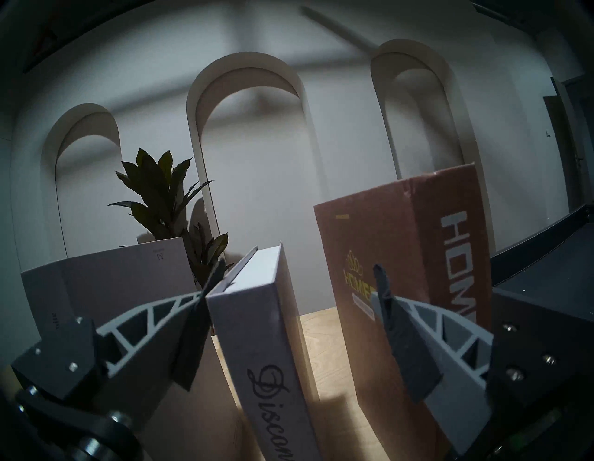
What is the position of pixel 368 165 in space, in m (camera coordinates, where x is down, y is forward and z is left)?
(-0.442, 1.480, -0.501)

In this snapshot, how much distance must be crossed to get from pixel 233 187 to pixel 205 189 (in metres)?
0.195

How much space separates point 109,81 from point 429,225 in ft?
6.995

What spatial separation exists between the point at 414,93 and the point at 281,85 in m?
1.095

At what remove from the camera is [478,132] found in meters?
1.548

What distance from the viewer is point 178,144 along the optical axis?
137.1 centimetres

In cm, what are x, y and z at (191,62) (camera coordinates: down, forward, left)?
(-115.3, 135.5, 69.4)

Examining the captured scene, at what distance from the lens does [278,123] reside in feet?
5.273

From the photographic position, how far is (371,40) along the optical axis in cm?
145.2

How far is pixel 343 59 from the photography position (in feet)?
4.726

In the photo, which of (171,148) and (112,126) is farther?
(112,126)

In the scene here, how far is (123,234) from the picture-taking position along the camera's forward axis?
4.997 ft

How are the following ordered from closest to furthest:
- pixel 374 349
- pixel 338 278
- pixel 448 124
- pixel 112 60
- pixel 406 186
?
1. pixel 406 186
2. pixel 374 349
3. pixel 338 278
4. pixel 112 60
5. pixel 448 124

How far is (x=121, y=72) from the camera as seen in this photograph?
130.8 centimetres

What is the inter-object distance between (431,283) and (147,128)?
5.775 feet

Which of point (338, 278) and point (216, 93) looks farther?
point (216, 93)

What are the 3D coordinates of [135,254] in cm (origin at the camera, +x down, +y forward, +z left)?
(1.7, 16.0, 12.0)

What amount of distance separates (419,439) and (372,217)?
0.133 meters

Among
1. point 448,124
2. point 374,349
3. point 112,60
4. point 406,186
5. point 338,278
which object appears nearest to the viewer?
point 406,186

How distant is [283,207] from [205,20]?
150.2 cm

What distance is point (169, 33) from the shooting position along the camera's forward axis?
4.353 ft

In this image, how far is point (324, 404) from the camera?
0.962 ft
